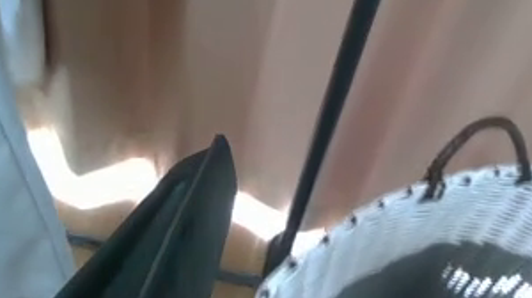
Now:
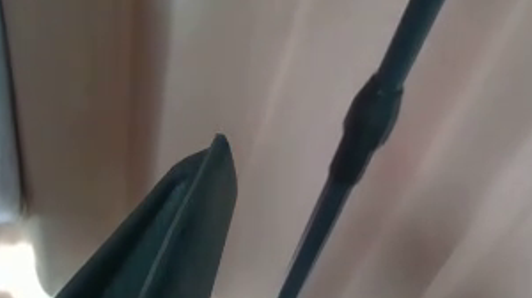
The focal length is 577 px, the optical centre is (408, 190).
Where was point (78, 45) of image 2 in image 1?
out of view
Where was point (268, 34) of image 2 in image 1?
out of view
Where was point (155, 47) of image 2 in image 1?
out of view
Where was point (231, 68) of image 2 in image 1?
out of view
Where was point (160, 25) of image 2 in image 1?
out of view
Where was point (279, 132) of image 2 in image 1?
out of view
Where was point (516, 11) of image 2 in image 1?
out of view
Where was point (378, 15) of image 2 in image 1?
out of view
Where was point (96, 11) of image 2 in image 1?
out of view
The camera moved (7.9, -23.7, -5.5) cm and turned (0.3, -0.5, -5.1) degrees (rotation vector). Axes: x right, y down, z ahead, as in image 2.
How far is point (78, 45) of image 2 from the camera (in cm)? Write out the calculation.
Same point in image 1: out of view, so can't triangulate
Depth by eye ≈ 65.3 cm
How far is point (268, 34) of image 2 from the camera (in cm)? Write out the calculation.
Same point in image 1: out of view, so can't triangulate
Depth by eye ≈ 63.3 cm
